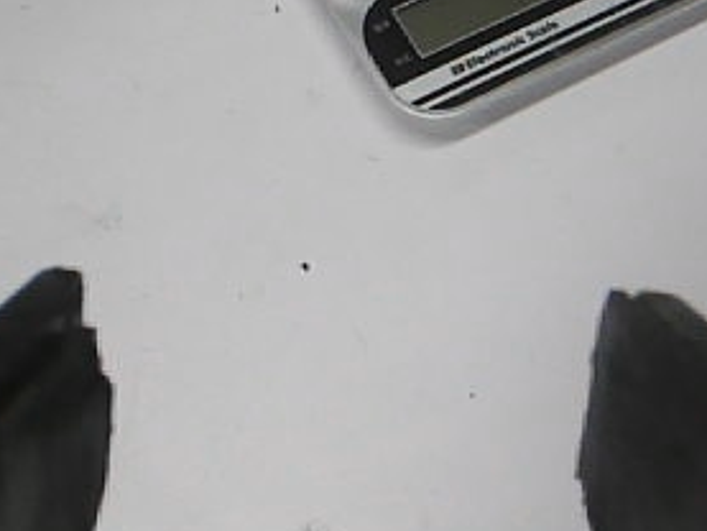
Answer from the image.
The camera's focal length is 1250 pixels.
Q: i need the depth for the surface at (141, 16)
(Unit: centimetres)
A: The surface at (141, 16) sits about 43.1 centimeters away.
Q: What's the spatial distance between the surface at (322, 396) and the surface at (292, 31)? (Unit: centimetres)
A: About 12.9 centimeters apart.
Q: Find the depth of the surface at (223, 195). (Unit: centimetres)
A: The depth is 40.8 centimeters.
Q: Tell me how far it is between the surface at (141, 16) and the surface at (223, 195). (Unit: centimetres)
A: 7.5 centimeters or so.
